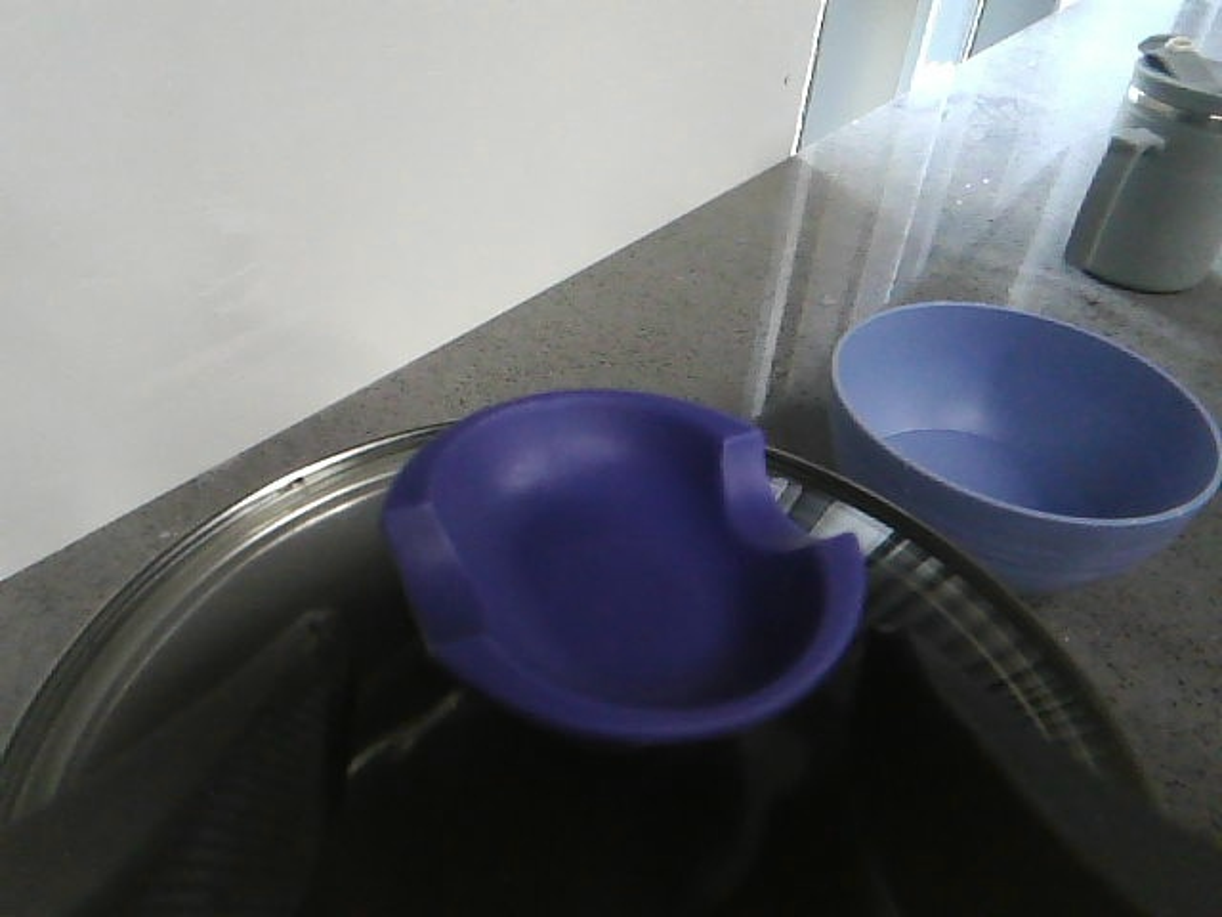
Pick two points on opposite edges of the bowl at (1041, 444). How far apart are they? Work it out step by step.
Real span ~ 14.9 cm
Edges: (862, 325), (1173, 537)
Apparent span = sqrt((1173 - 862)**2 + (537 - 325)**2) = 376 px
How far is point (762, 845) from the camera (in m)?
0.14
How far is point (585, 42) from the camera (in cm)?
49.0
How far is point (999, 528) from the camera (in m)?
0.33
